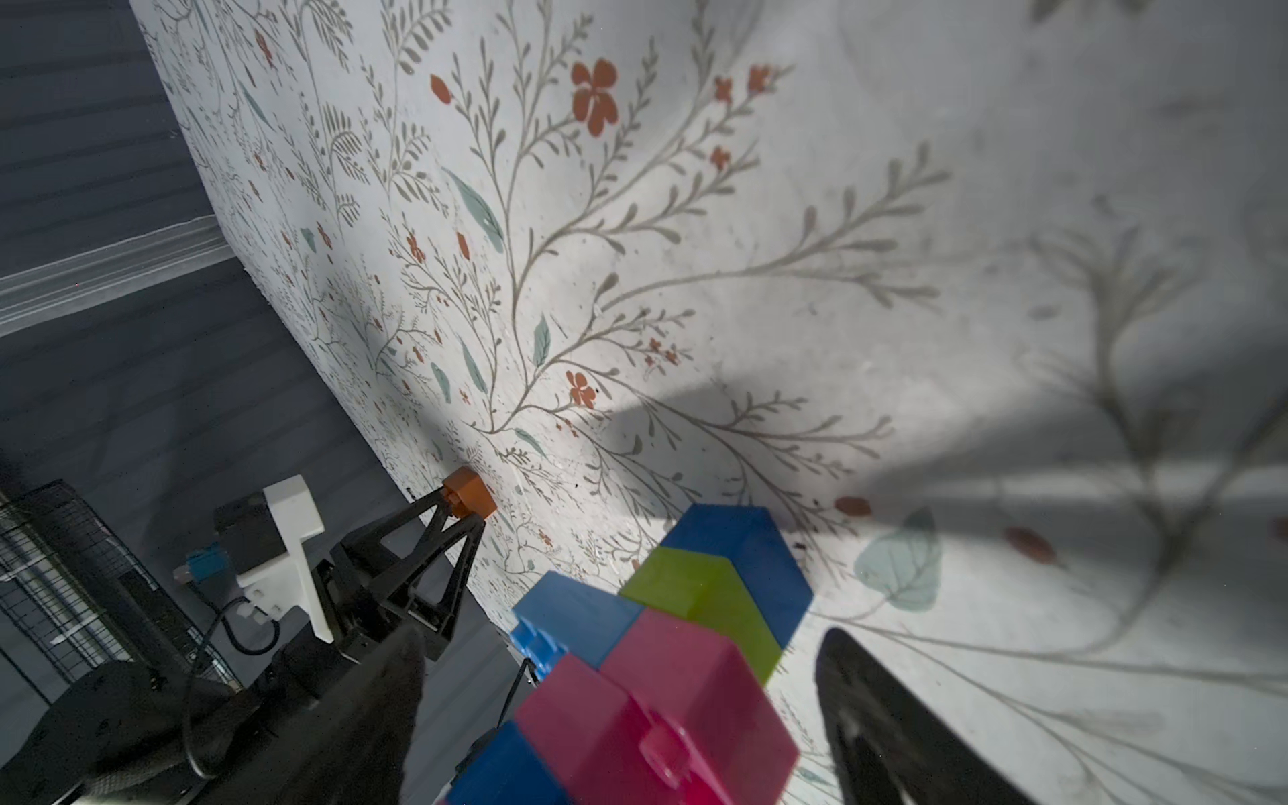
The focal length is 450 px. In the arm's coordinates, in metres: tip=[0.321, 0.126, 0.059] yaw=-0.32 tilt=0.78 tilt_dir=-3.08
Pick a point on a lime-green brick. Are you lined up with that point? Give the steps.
Lime-green brick: at (691, 585)
Going straight down, the gripper lands at: (759, 489)
Offset right in the image ~ -0.002 m
Offset up in the image ~ -0.011 m
Image right, in the arm's axes = (cos(yaw), sin(yaw)) = (cos(-0.32), sin(-0.32)) = (0.949, -0.315)
Image up, in the arm's axes = (-sin(yaw), cos(yaw)) = (0.315, 0.949)
Move = offset right * image right + offset up * image up = -0.002 * (0.949, -0.315) + (-0.011) * (0.315, 0.949) = (-0.005, -0.010) m
Goal = tip + move = (0.321, 0.126) + (-0.005, -0.010) = (0.316, 0.116) m
Length of the move = sqrt((-0.005)**2 + (-0.010)**2) = 0.011 m
Lined up (within 0.02 m)? 0.011 < 0.02, so yes
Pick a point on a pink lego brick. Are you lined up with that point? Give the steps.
Pink lego brick: at (718, 736)
Going straight down, the gripper lands at: (759, 489)
Offset right in the image ~ 0.021 m, ignoring height (the point only appears left of the landing spot because of the viewpoint)
Offset up in the image ~ -0.003 m
Image right, in the arm's axes = (cos(yaw), sin(yaw)) = (cos(-0.32), sin(-0.32)) = (0.949, -0.315)
Image up, in the arm's axes = (-sin(yaw), cos(yaw)) = (0.315, 0.949)
Move = offset right * image right + offset up * image up = 0.021 * (0.949, -0.315) + (-0.003) * (0.315, 0.949) = (0.019, -0.009) m
Goal = tip + move = (0.321, 0.126) + (0.019, -0.009) = (0.340, 0.117) m
Length of the move = sqrt(0.019**2 + (-0.009)**2) = 0.021 m
Lined up (within 0.02 m)? 0.021 >= 0.02, so no
